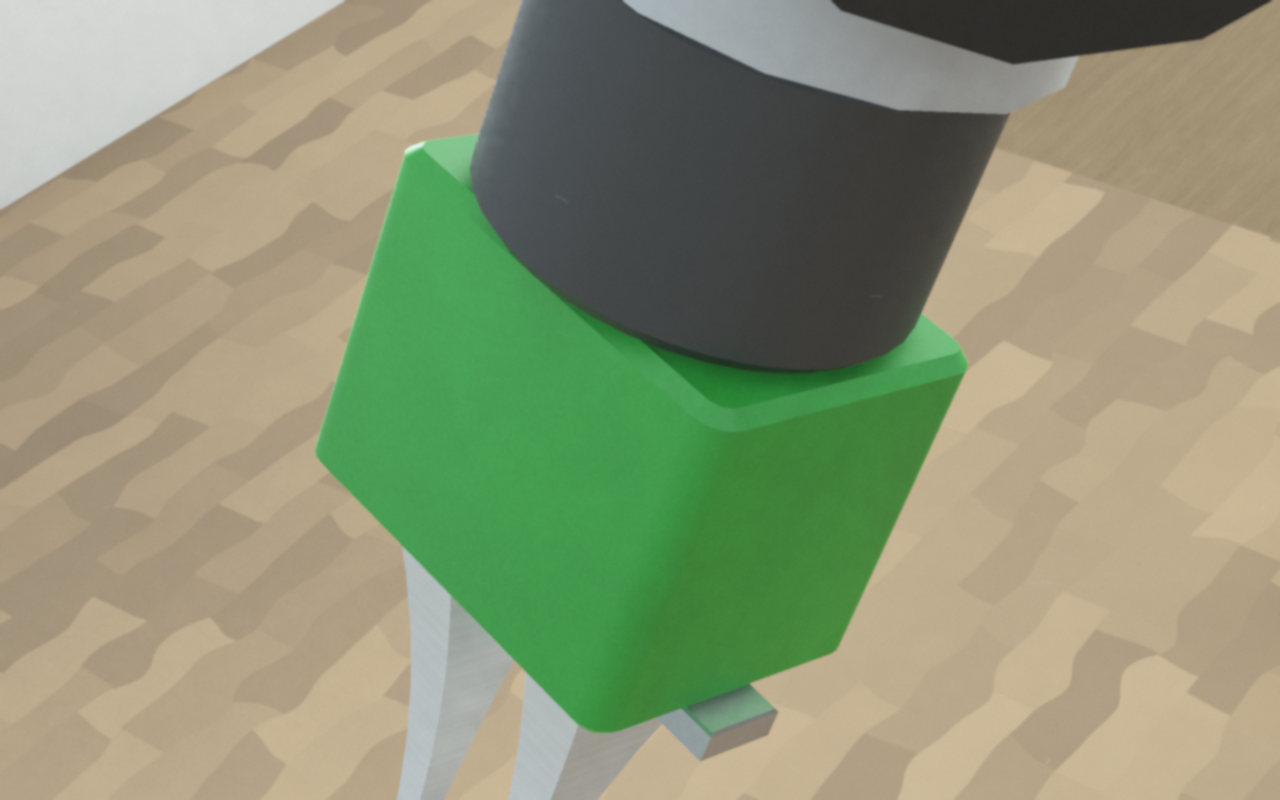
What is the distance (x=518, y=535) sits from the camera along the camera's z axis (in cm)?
37.6

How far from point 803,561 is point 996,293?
72.4 cm

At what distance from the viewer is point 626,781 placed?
0.872m

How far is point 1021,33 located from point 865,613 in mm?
643

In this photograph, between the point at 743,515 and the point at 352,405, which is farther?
the point at 352,405

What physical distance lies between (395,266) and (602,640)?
0.067 meters

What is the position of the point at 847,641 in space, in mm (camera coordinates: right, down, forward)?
(76, 88, 922)

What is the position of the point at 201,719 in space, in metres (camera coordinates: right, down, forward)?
(-0.157, 0.115, 0.908)

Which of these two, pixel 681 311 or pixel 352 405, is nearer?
pixel 681 311

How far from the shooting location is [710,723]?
388 millimetres

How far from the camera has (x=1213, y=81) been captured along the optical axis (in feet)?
9.700

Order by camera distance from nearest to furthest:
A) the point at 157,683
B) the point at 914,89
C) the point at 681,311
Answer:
the point at 914,89 → the point at 681,311 → the point at 157,683

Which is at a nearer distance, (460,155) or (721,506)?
(721,506)

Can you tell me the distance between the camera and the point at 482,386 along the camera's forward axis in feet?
1.235

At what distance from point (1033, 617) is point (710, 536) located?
58.7 cm

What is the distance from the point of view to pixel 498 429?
0.376m

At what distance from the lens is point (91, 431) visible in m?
1.048

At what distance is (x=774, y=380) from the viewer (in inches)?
14.05

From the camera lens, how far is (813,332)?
0.352 meters

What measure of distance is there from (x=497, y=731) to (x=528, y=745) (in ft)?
1.591

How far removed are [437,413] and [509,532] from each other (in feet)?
0.073

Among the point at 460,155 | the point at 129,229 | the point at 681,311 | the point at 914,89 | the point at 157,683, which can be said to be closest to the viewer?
the point at 914,89

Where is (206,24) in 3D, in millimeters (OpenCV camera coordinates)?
(-216, -187, 1259)
